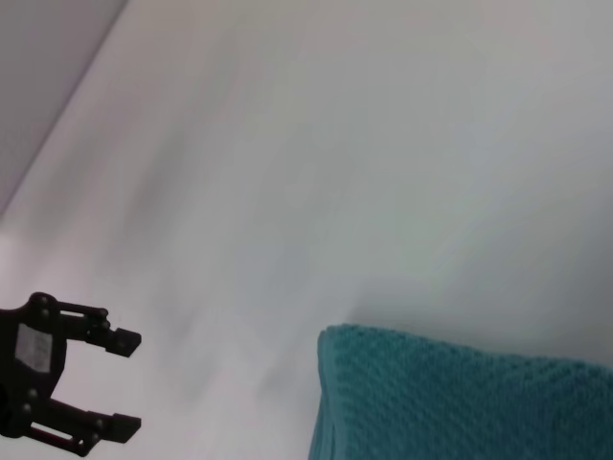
Which of the two, pixel (x=173, y=417) or pixel (x=559, y=295), is further from the camera? Reply in plain English.
Answer:
Pixel (x=173, y=417) is farther.
